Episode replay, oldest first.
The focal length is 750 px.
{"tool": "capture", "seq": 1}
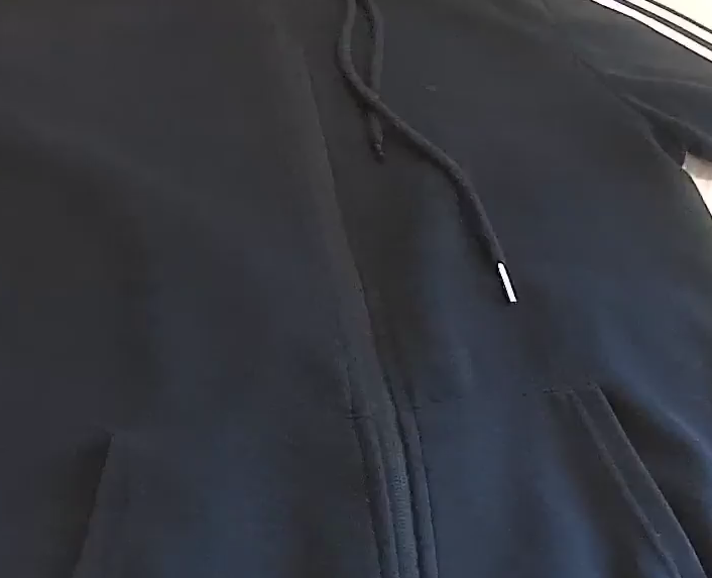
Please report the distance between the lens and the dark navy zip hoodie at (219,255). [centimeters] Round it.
Roughly 36 cm
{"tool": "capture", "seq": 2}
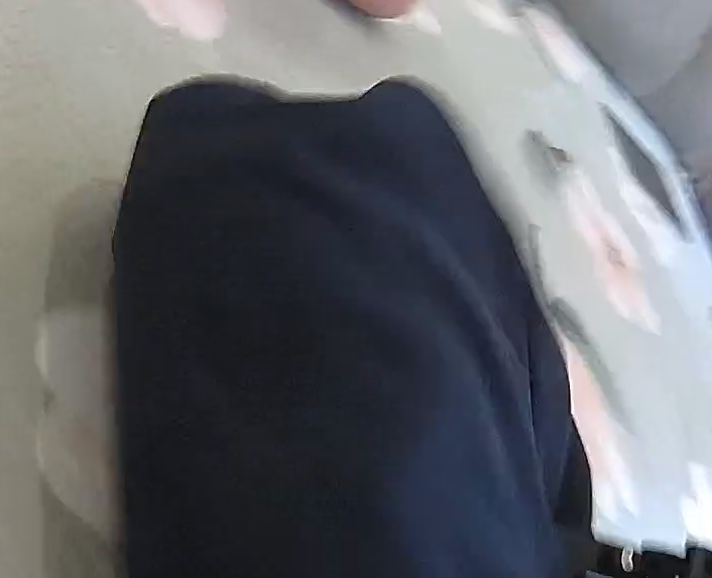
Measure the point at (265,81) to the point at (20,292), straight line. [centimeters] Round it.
Roughly 23 cm
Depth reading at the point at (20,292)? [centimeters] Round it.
Roughly 24 cm
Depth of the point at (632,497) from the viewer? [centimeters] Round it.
Roughly 55 cm
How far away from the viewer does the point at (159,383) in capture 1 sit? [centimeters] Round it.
Roughly 32 cm
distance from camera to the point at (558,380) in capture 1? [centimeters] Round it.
Roughly 37 cm
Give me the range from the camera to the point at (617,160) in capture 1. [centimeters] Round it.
Roughly 48 cm
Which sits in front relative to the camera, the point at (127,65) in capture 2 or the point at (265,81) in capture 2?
The point at (127,65) in capture 2
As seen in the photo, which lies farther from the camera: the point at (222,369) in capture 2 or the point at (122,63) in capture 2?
The point at (122,63) in capture 2
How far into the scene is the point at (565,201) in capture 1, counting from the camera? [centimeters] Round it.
Roughly 44 cm
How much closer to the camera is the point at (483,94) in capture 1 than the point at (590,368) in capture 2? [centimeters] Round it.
12 cm
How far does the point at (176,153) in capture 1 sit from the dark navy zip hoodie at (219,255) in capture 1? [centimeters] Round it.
Roughly 7 cm
